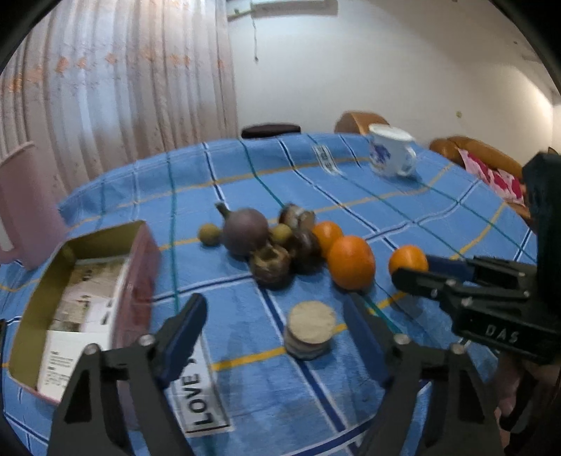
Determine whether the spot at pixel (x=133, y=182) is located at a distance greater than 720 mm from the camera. No.
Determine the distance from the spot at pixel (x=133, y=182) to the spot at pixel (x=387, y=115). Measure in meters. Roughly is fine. 2.68 m
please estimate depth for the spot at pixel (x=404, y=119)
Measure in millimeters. The depth is 1948 mm.
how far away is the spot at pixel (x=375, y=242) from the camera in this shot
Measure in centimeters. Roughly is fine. It's roughly 23 cm from the lens.
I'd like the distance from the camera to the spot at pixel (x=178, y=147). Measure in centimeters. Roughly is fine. It's about 140 cm away.
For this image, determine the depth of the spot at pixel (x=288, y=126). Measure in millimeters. 1954 mm or so.
